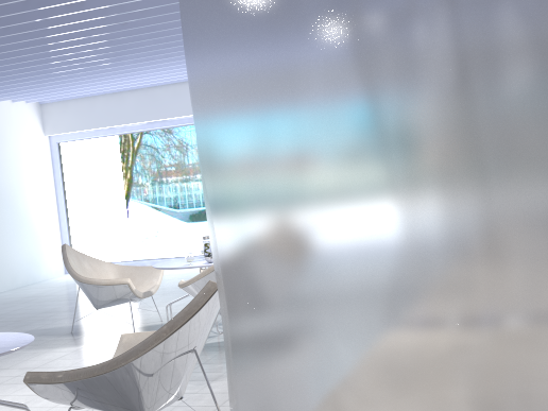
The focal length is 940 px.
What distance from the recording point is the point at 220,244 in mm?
2383

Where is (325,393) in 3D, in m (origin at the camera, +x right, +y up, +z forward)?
(0.13, -0.46, 2.33)

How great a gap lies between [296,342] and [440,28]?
82 centimetres

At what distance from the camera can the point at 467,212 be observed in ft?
7.29

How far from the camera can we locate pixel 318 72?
7.53 ft

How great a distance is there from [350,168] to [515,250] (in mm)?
416

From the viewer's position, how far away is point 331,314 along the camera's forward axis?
2313 millimetres

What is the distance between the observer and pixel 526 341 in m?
2.21

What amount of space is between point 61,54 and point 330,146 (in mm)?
6810

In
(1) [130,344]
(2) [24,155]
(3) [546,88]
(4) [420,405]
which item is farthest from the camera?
(2) [24,155]

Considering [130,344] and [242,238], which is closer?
[242,238]

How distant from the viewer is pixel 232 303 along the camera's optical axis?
7.86ft

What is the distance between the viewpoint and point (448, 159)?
221cm

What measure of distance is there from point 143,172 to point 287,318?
12.5 m

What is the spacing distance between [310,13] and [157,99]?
10.5 meters

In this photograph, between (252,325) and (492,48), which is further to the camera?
(252,325)

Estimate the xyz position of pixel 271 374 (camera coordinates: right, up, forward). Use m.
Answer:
(-0.01, -0.43, 2.39)

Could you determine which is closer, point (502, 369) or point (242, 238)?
point (502, 369)

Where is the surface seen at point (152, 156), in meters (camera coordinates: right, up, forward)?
(-1.89, 0.76, 14.58)

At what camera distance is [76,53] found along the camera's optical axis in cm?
898

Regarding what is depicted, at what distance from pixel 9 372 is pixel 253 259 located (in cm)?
443

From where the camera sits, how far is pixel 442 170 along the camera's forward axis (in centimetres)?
221

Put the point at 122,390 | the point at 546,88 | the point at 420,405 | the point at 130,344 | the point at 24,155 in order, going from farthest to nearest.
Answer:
the point at 24,155
the point at 130,344
the point at 122,390
the point at 420,405
the point at 546,88
